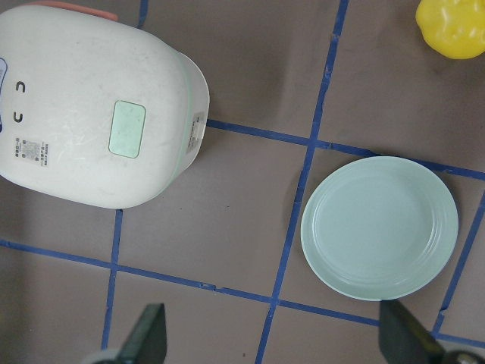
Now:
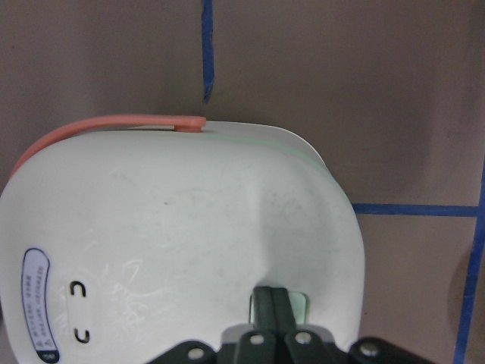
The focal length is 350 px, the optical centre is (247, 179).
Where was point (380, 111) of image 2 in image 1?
[254, 60]
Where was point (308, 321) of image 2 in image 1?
[144, 124]
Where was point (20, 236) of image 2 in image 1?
out of view
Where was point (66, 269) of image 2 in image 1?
[16, 73]
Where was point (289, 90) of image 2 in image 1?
[196, 33]
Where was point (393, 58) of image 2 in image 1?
[266, 25]
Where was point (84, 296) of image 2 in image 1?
[23, 92]
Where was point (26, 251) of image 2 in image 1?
out of view
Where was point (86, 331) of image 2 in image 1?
[21, 114]
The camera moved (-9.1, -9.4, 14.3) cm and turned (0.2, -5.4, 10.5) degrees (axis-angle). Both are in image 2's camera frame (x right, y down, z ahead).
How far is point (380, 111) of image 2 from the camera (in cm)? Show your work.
In image 1: (254, 60)
Lens distortion: small
Corrected for the turn = (254, 60) rotated by (-0.2, 5.4, -10.5) degrees = (265, 59)
Shift in x = 265 - 380 = -115 px
Pixels from centre = 265 - 247 = 18 px
Depth = (focal length * move right - pixels from centre * move ahead) / shift = (350 * (-9.1) - 18 * 14.3) / (-115) = (-3185 - 257.4) / (-115) = -3442.4 / (-115) = 29.9 cm
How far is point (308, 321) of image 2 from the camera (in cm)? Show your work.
In image 1: (144, 124)
Lens distortion: small
Corrected for the turn = (144, 124) rotated by (-0.2, 5.4, -10.5) degrees = (171, 143)
Shift in y = 143 - 321 = -178 px
Pixels from centre = 143 - 179 = -36 px
Depth = (focal length * move down - pixels from centre * move ahead) / shift = (350 * (-9.4) - (-36) * 14.3) / (-178) = (-3290 - (-514.8)) / (-178) = -2775.2 / (-178) = 15.6 cm
